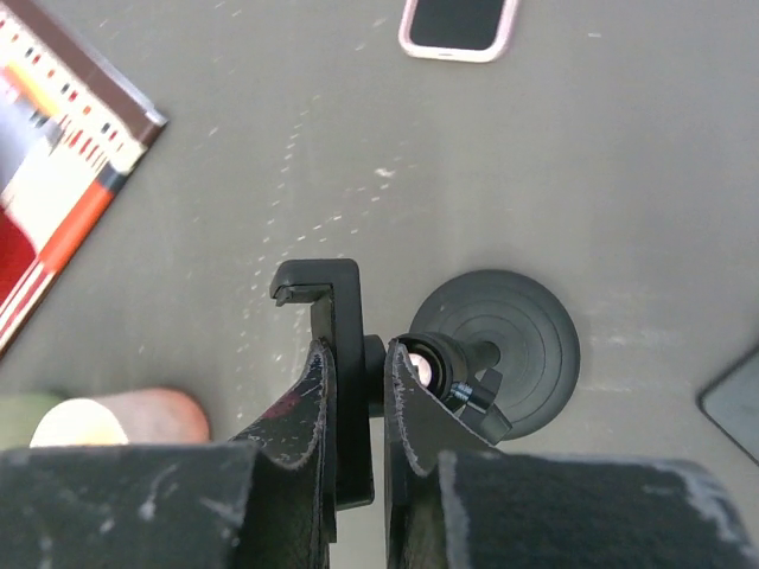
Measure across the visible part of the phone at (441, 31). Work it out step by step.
True size ≈ 8.2 cm
Opposite edges: (399, 31), (510, 31)
Apparent size = 510 − 399 = 111 px
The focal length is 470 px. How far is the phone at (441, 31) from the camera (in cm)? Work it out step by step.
Depth = focal length × true size / apparent size = 470 × 8.2 / 111 = 34.7 cm
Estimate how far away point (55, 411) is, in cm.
30.8
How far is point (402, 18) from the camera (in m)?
0.350
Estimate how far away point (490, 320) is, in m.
0.306
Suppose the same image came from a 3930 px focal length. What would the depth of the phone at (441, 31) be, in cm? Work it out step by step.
Depth = focal length × true size / apparent size = 3930 × 8.2 / 111 = 290.3 cm
